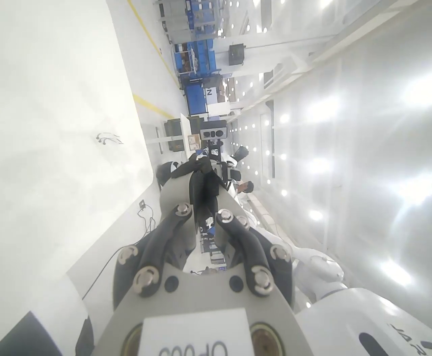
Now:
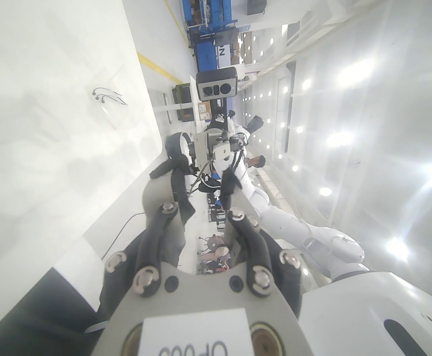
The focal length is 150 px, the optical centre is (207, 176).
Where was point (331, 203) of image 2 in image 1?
[322, 227]
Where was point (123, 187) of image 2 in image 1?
[115, 216]
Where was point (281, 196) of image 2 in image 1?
[273, 221]
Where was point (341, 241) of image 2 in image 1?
[320, 260]
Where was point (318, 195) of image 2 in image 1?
[309, 218]
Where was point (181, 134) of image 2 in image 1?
[172, 163]
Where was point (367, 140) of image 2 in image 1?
[343, 165]
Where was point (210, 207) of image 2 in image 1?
[202, 236]
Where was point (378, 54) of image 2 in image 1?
[338, 95]
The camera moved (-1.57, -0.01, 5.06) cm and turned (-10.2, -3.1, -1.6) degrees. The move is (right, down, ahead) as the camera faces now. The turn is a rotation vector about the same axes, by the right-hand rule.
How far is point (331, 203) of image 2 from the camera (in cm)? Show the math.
Same point in image 1: (322, 227)
Lens distortion: small
Without the rotation = (322, 227) rotated by (10.2, 3.1, 1.6) degrees = (329, 203)
Disparity in x = 329 − 331 = -2 px, too small to triangulate
Depth by eye ≈ 433.8 cm
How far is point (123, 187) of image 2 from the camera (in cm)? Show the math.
Same point in image 1: (115, 216)
Lens distortion: small
Without the rotation = (115, 216) rotated by (10.2, 3.1, 1.6) degrees = (128, 185)
Disparity in x = 128 − 123 = 5 px, too small to triangulate
Depth by eye ≈ 33.0 cm
